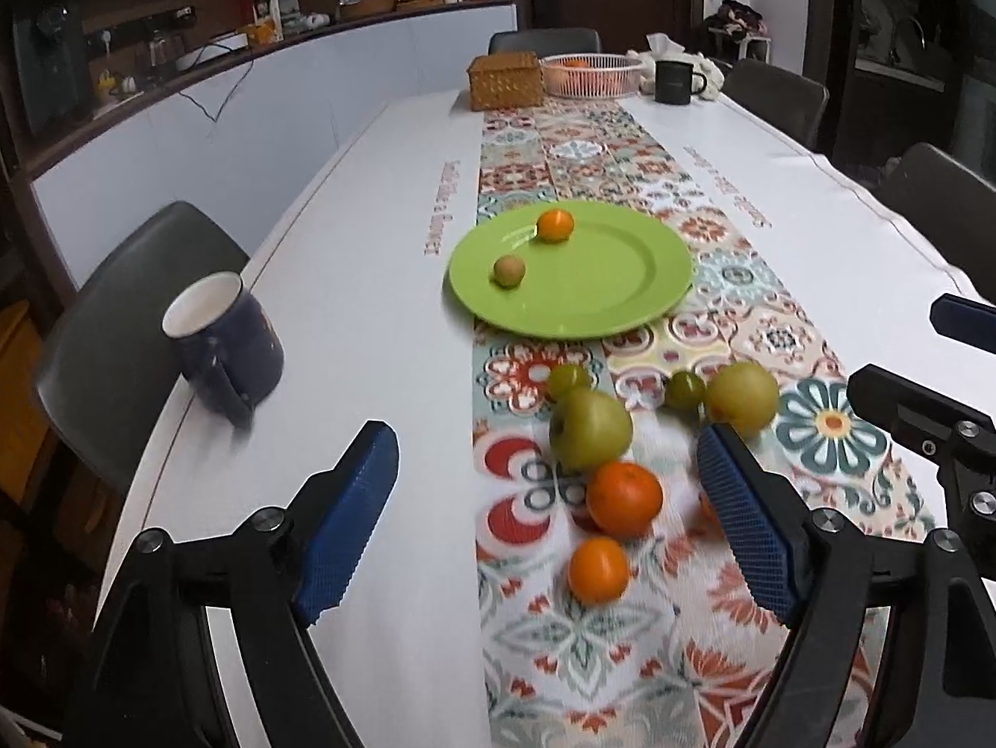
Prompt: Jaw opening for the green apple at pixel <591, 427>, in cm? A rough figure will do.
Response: About 5 centimeters.

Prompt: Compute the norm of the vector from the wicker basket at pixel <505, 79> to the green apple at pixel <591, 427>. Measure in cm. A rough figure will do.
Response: 84 centimeters

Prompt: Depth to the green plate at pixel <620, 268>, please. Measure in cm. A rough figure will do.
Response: Approximately 42 centimeters.

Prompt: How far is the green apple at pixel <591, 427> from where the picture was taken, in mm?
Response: That's 238 millimeters.

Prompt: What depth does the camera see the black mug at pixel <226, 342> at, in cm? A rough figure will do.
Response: 27 centimeters from the camera.

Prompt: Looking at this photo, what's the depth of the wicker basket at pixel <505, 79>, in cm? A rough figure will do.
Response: Roughly 88 centimeters.

